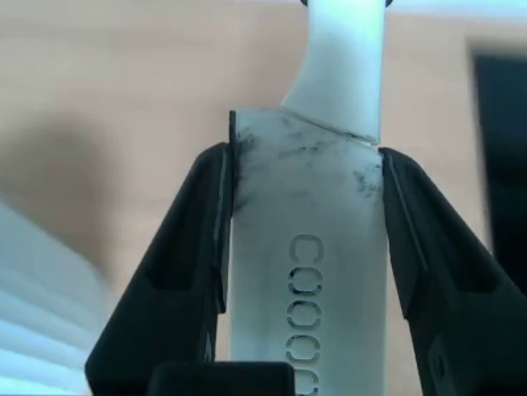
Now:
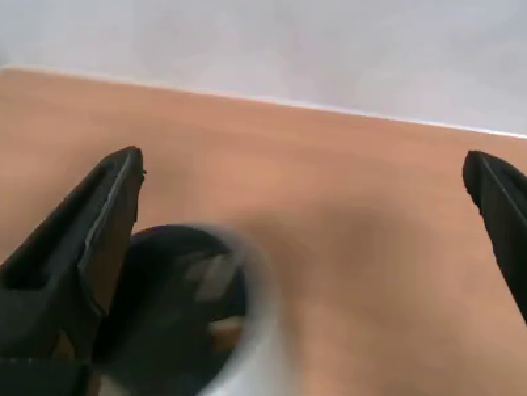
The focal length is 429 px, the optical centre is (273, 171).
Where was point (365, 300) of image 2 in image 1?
hidden
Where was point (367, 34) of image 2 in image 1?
out of view
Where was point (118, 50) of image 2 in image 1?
out of view
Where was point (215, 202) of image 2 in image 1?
[27, 115]
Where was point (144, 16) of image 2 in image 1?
out of view
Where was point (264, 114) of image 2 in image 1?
[85, 3]
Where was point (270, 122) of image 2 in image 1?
[94, 12]
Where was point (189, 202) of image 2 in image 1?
out of view
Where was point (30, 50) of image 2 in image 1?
out of view
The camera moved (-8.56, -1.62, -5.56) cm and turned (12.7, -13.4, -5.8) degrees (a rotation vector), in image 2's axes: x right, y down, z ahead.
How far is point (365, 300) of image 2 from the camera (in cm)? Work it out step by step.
Same point in image 1: hidden, so can't triangulate
Depth by eye ≈ 49.8 cm
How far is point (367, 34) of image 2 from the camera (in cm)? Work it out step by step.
Same point in image 1: out of view, so can't triangulate
Depth by eye ≈ 66.8 cm
